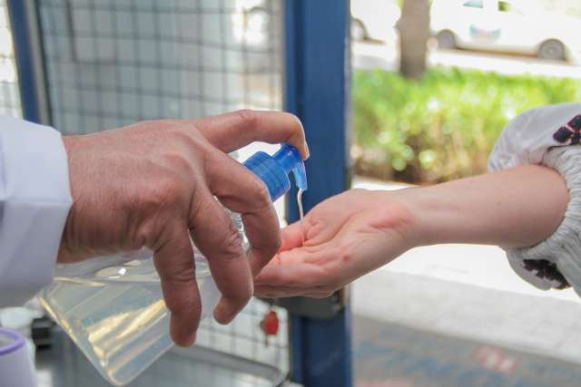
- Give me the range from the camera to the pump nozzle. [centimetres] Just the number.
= 78.7
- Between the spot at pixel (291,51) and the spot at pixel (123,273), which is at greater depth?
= spot at pixel (291,51)
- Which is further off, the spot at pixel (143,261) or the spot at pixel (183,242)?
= spot at pixel (143,261)
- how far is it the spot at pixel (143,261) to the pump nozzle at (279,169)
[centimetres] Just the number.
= 12.5
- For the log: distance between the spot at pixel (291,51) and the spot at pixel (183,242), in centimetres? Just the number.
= 42.3
